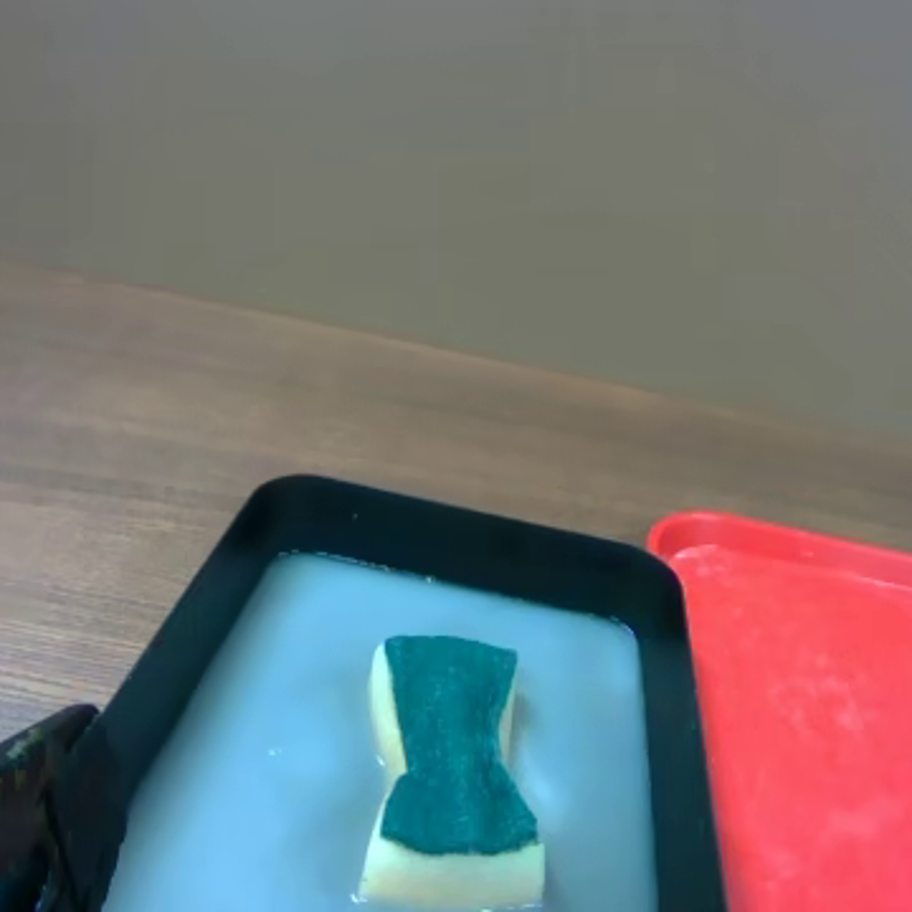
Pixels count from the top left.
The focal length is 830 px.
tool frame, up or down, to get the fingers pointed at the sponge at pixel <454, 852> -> down
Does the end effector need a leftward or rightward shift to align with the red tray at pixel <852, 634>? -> right
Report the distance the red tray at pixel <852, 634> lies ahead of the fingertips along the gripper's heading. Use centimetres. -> about 26.0 cm
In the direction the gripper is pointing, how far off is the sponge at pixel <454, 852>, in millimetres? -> about 90 mm
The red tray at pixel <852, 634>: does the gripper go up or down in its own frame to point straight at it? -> down
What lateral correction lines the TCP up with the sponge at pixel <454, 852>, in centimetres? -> left 2.1 cm
